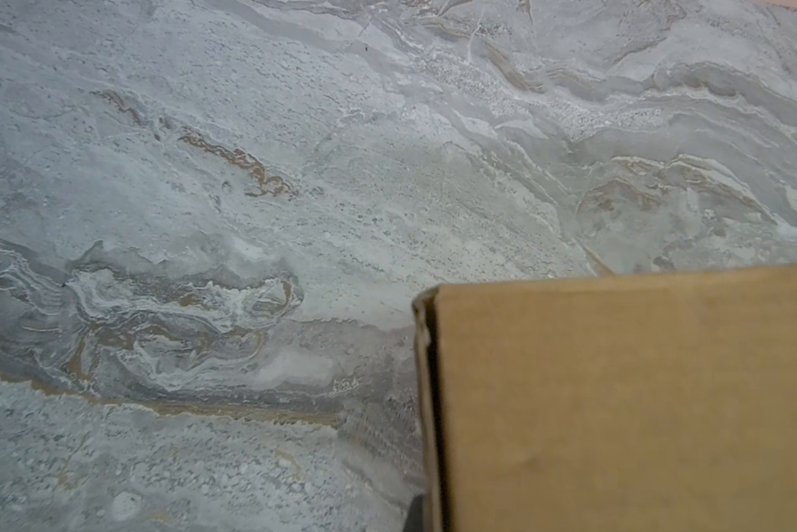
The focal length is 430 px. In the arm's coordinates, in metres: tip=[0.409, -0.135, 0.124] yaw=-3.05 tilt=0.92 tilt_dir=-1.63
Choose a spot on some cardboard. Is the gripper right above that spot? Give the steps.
Cardboard: at (766, 452)
Going straight down, the gripper lands at: (389, 504)
Error right in the picture ≈ 0.035 m
Error up in the picture ≈ 0.010 m
Picture right, in the arm's axes = (cos(yaw), sin(yaw)) = (cos(-3.05), sin(-3.05)) = (-0.996, -0.091)
Picture up, in the arm's axes = (-sin(yaw), cos(yaw)) = (0.091, -0.996)
Move = error right · picture right + error up · picture up = 0.035 · (-0.996, -0.091) + 0.010 · (0.091, -0.996) = (-0.034, -0.013) m
New position = tip + move = (0.409, -0.135) + (-0.034, -0.013) = (0.375, -0.148) m
Length of the move = √((-0.034)² + (-0.013)²) = 0.036 m
Lined up (within 0.02 m)? 0.036 ≥ 0.02, so no
